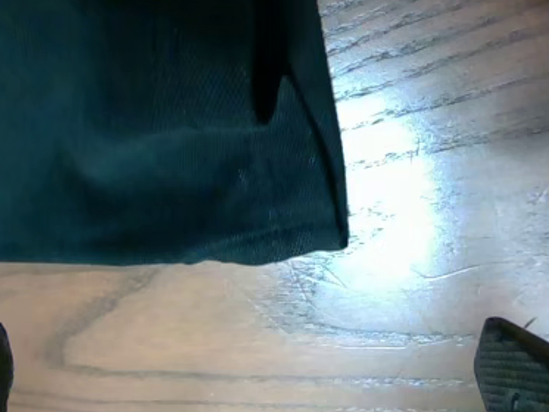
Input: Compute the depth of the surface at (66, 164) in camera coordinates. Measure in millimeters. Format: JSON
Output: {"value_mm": 153}
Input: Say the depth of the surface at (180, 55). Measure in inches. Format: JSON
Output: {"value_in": 4.7}
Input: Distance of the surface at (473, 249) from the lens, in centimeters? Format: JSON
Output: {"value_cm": 13.8}
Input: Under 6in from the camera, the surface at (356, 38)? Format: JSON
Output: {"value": true}
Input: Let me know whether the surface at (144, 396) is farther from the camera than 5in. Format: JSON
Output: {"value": true}
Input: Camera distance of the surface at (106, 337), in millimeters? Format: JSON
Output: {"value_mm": 212}
